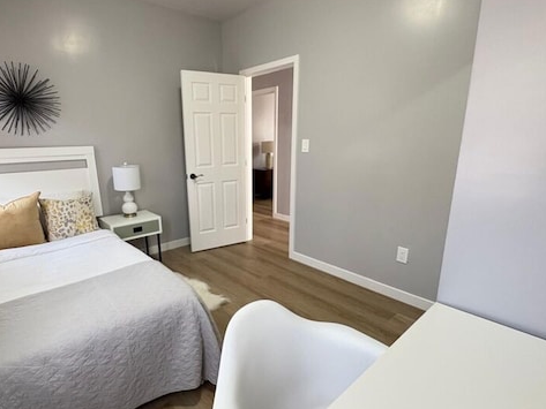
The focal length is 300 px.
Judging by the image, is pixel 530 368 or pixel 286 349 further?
pixel 286 349

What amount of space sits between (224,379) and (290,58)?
9.39 ft

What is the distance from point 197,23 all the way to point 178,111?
98 cm

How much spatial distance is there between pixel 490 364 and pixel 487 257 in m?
0.27

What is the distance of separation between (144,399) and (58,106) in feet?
8.16

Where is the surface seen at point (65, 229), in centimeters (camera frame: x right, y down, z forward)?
(-167, 20, 225)

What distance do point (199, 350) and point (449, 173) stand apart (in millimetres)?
1950

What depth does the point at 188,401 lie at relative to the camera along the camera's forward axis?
151 cm

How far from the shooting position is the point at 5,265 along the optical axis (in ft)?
5.52

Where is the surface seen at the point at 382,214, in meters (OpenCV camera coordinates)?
(0.86, 0.09, 2.57)

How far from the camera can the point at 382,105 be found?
2442 mm

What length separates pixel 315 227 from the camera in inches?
121

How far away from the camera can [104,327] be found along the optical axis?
1214mm

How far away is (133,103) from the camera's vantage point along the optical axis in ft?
9.67

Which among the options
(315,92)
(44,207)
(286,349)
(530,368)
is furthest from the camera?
(315,92)

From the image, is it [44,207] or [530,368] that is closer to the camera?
[530,368]

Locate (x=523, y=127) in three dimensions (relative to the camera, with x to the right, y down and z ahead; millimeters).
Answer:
(569, -177, 785)

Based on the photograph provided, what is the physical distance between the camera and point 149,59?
9.83 ft

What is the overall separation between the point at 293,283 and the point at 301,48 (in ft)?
7.01

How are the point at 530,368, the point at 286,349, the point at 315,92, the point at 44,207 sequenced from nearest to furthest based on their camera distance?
the point at 530,368, the point at 286,349, the point at 44,207, the point at 315,92

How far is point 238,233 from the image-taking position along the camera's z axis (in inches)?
148

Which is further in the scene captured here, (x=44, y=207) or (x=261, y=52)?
(x=261, y=52)

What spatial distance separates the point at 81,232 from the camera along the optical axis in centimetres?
231
